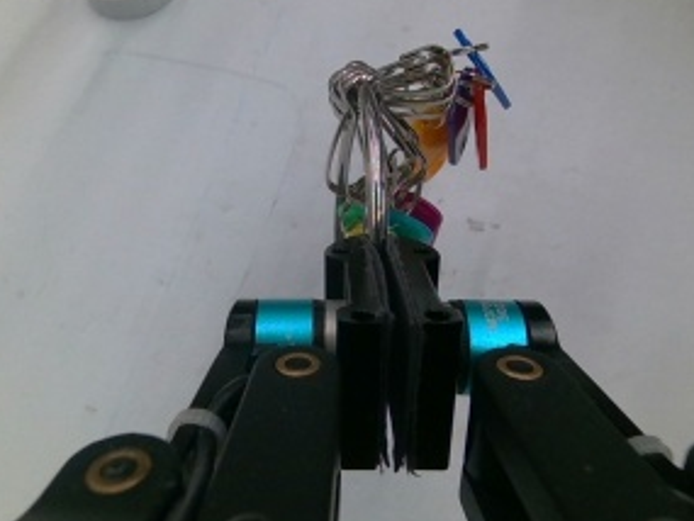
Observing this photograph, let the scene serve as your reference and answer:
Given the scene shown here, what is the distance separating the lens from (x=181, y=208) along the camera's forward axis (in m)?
0.269

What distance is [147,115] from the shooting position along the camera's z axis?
0.949ft

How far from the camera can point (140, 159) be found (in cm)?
28.0

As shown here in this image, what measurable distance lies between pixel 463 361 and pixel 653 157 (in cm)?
25.3

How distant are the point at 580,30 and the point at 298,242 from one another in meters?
0.204

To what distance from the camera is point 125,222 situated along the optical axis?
0.267m

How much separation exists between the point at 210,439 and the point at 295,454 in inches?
0.54

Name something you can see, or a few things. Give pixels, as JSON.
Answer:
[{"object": "ring", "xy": [371, 147]}]

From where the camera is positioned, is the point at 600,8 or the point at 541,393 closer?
the point at 541,393

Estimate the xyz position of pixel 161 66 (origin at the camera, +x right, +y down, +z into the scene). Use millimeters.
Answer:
(-108, -112, 301)

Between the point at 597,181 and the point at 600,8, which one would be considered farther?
the point at 600,8

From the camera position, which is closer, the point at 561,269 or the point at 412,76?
the point at 412,76

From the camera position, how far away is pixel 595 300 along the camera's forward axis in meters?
0.249

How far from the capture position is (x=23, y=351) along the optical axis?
24.5 cm

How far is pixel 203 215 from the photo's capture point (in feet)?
0.878

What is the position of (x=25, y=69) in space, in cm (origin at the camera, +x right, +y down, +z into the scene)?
(-19.0, -11.3, 30.2)

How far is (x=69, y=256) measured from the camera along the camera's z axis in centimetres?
26.1

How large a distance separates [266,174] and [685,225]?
20.9 centimetres
